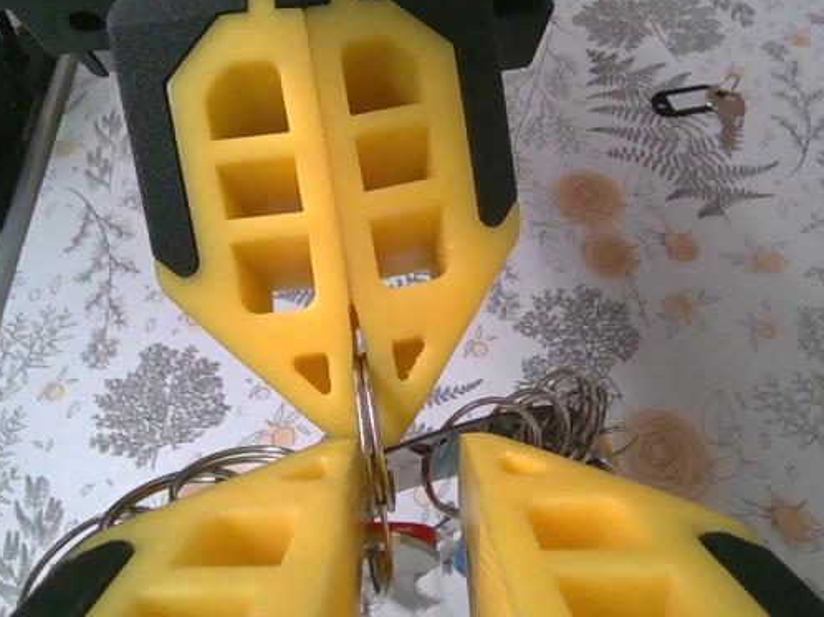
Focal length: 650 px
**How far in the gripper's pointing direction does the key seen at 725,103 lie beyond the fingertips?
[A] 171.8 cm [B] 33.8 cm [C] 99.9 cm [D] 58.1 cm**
B

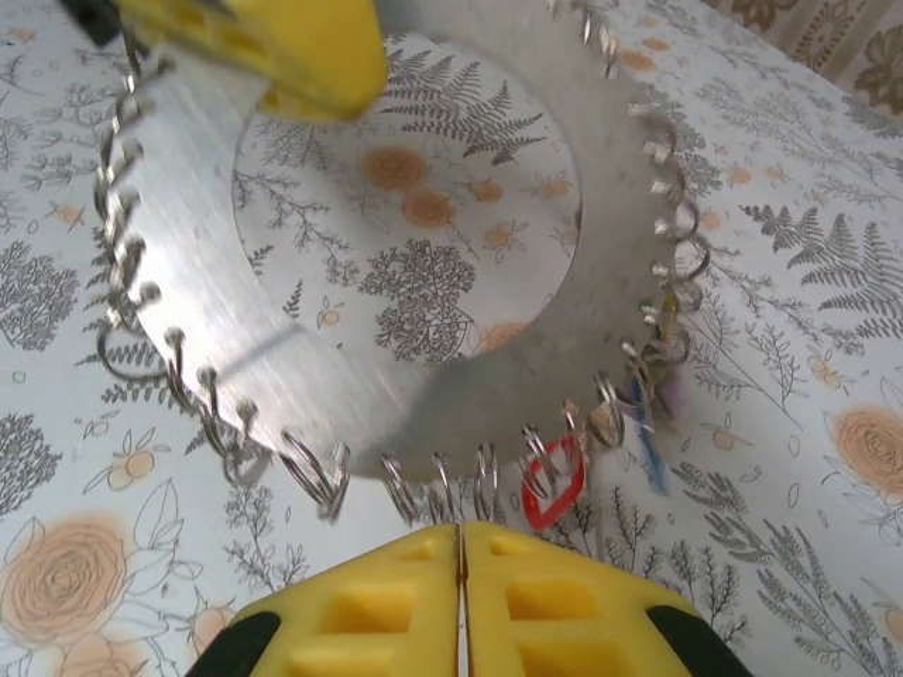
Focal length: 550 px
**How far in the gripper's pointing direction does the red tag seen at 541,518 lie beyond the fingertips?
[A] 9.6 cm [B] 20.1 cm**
A

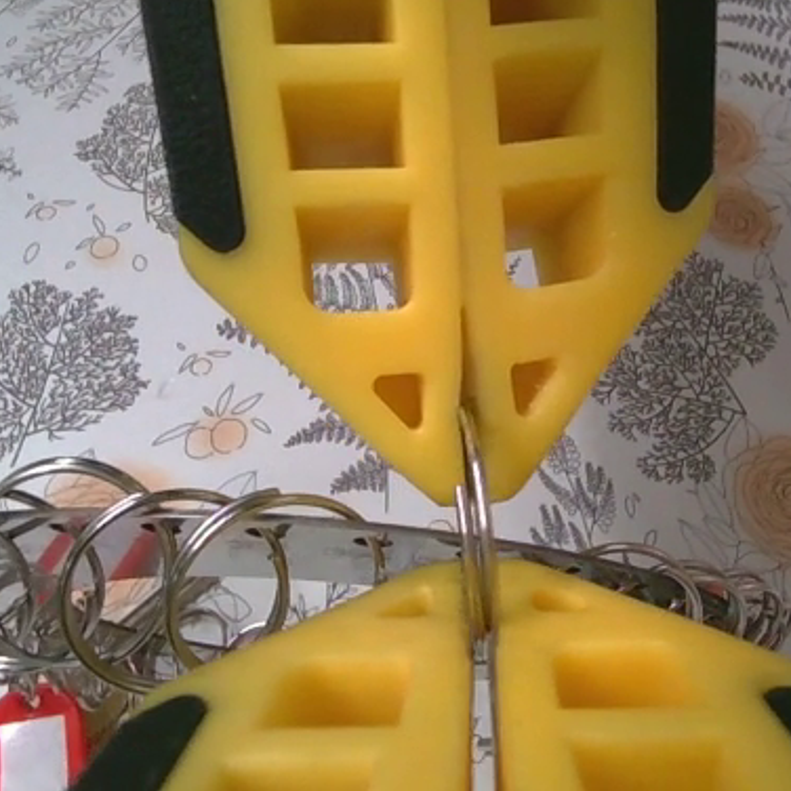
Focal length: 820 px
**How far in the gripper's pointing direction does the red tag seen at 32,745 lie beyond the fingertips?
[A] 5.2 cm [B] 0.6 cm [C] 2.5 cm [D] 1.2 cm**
A

